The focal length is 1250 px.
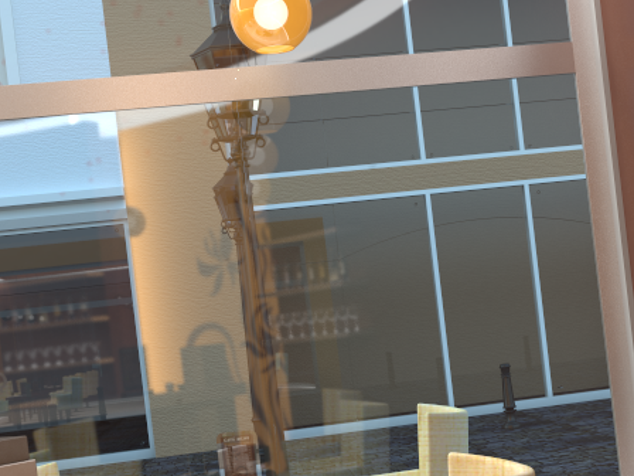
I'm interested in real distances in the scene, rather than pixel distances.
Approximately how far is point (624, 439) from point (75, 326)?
2.49 metres

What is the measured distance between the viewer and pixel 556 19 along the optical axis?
574 centimetres

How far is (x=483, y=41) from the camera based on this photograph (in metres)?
5.71

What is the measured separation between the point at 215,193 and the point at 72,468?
52.2 inches

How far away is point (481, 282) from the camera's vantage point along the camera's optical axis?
5628 mm

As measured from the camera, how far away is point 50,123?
5.56 metres

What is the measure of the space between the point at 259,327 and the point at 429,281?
78cm

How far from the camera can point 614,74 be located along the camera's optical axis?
18.2 ft

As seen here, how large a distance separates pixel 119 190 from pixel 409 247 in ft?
4.19

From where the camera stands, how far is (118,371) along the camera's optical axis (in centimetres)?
550

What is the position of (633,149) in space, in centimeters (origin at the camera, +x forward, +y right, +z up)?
(540, 138, 39)

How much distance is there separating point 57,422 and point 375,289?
1475mm

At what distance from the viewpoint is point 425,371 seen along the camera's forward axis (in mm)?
5580

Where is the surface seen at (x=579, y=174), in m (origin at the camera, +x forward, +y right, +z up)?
(5.70, 1.20, 0.29)

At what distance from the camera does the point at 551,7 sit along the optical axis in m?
5.75

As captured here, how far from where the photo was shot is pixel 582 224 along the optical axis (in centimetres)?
568

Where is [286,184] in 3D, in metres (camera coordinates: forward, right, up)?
(5.61, -0.13, 0.23)

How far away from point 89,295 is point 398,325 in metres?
1.33
